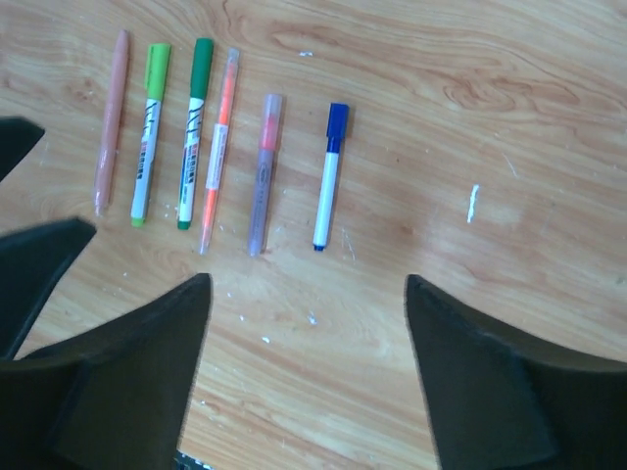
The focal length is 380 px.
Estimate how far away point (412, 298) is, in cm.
13.7
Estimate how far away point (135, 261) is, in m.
0.32
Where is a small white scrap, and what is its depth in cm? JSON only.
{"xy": [475, 188], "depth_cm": 25.9}
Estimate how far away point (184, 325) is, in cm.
11.6
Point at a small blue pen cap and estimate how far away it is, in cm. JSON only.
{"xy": [338, 113], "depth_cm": 25.8}
